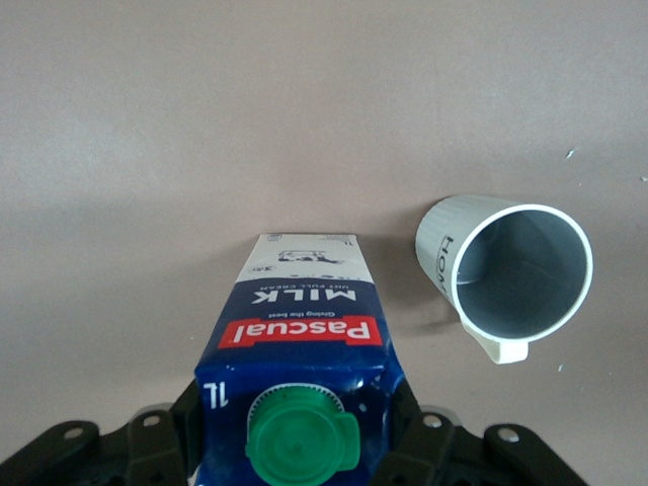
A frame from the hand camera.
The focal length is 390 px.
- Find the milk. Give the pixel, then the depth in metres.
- (300, 334), 0.138 meters
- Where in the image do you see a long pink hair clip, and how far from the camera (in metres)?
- I don't see the long pink hair clip anywhere in the frame.
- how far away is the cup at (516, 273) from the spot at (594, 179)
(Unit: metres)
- 0.104 meters
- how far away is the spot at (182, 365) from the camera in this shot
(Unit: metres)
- 0.334 meters
